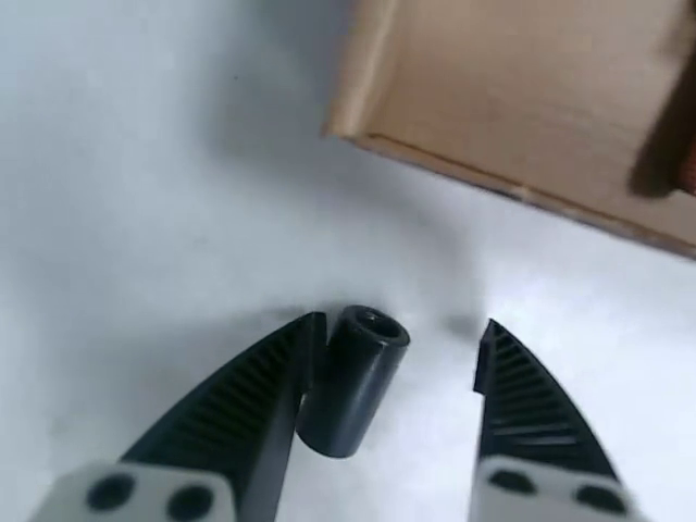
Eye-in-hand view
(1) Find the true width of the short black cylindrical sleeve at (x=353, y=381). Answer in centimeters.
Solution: 1.7 cm.
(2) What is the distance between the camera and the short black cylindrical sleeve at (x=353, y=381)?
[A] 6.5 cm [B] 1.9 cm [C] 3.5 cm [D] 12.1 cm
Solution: D
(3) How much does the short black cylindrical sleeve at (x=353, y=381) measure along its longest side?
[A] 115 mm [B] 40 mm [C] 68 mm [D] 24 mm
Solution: B
